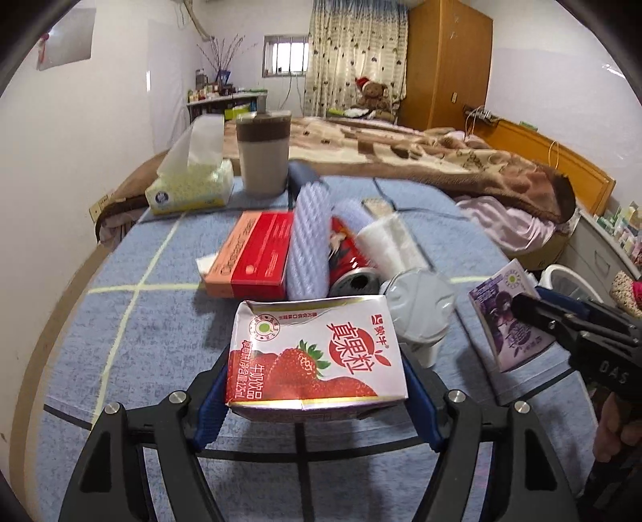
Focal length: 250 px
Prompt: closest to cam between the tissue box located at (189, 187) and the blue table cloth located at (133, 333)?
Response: The blue table cloth

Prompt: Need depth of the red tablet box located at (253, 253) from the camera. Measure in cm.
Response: Around 19.1 cm

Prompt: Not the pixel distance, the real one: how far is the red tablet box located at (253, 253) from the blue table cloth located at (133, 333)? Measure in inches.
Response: Around 5.4 in

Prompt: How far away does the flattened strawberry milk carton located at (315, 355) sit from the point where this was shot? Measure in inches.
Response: Around 3.7 in

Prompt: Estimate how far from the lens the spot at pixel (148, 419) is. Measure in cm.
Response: Around 6.1 cm

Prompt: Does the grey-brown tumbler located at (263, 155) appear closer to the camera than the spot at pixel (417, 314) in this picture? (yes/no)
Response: No

